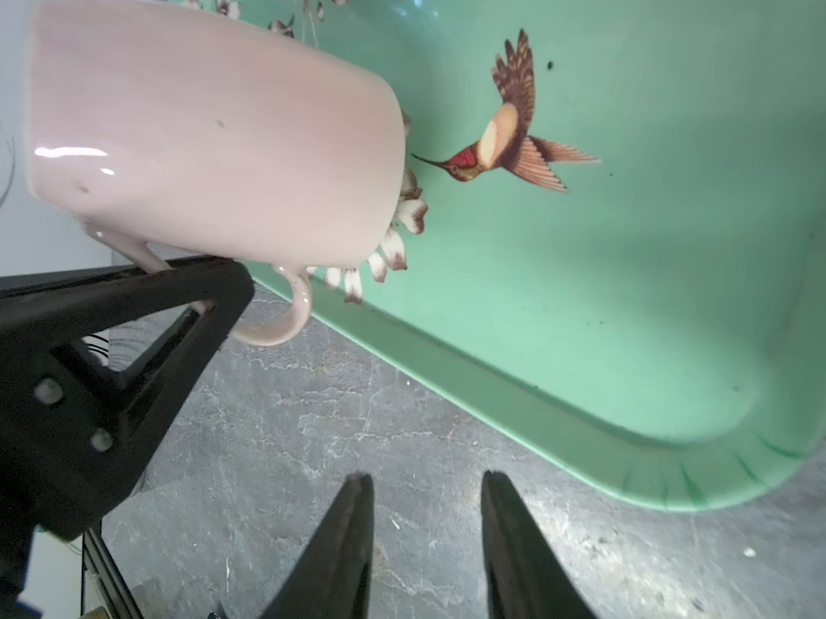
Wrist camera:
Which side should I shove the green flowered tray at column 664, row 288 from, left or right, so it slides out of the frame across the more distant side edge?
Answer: Right.
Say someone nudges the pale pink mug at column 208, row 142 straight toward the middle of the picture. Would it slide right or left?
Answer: Right.
